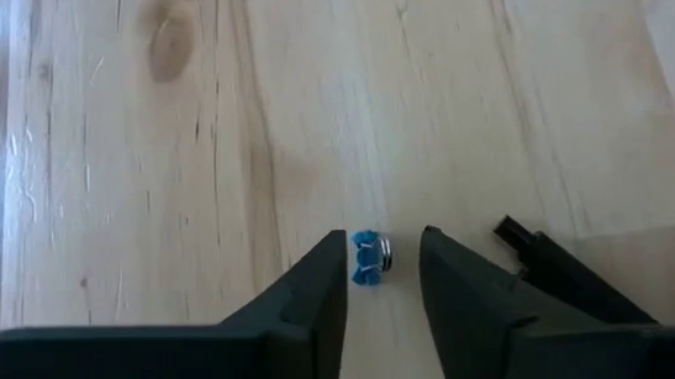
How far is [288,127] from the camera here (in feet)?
0.420

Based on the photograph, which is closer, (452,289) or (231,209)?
(452,289)

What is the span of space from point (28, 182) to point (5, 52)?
0.053 m

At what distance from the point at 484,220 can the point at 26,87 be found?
16.6cm

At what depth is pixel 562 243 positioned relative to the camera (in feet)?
0.355

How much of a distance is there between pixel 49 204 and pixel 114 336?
12.9 cm

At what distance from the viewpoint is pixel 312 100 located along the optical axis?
128mm

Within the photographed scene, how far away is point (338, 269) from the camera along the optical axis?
0.263 ft

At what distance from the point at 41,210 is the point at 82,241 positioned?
0.020 metres

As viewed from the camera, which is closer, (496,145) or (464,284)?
(464,284)

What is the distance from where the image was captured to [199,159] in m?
0.132

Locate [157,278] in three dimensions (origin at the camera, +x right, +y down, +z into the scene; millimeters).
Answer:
(-56, 28, 127)

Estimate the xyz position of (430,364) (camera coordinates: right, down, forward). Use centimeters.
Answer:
(2.5, 4.8, 10.9)

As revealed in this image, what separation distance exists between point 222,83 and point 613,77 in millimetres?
122

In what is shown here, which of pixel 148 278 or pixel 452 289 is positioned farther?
pixel 148 278

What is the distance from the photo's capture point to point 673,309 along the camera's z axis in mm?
101

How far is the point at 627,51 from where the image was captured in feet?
0.371

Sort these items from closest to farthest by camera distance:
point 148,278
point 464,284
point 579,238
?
point 464,284 → point 579,238 → point 148,278

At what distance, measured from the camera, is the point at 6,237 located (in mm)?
139

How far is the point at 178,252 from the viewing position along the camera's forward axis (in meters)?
0.128

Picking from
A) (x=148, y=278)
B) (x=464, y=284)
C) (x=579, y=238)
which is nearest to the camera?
(x=464, y=284)

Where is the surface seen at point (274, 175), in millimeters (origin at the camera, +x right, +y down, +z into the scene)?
(-20, -4, 126)
